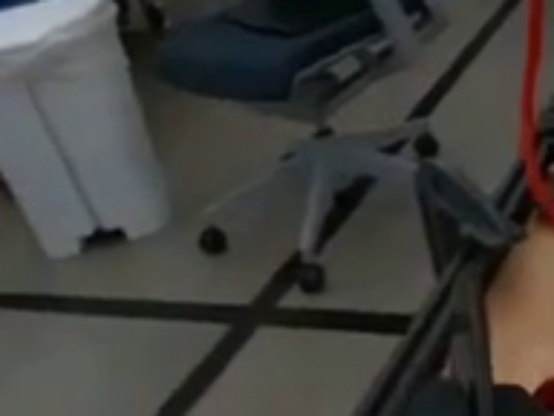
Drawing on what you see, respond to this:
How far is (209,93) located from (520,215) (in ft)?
5.248

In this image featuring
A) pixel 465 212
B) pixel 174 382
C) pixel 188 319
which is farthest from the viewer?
pixel 188 319

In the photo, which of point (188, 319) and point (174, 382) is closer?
point (174, 382)

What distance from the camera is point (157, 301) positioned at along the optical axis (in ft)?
7.345

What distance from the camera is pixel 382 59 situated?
2.044m

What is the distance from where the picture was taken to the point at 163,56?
2.204 meters

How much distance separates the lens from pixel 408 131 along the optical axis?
243.0 cm

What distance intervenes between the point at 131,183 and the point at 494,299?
2.089m

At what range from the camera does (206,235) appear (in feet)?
7.834

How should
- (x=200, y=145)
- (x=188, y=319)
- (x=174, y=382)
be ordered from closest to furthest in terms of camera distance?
(x=174, y=382) < (x=188, y=319) < (x=200, y=145)

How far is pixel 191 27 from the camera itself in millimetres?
2304

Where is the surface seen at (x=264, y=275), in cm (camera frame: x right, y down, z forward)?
(-2.3, 15.9, 219.3)

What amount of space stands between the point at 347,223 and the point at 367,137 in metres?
0.226

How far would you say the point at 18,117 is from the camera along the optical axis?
7.999ft

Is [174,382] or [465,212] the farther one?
[174,382]

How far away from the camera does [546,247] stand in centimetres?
53.7

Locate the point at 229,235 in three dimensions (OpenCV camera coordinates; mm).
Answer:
(-113, 72, 2427)

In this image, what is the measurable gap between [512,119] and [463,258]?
6.950 ft

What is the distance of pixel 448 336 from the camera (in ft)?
1.544

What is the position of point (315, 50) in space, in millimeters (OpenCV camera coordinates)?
(87, -324, 1971)

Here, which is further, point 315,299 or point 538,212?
point 315,299

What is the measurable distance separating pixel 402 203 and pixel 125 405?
0.834 meters

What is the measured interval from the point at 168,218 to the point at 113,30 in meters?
0.516
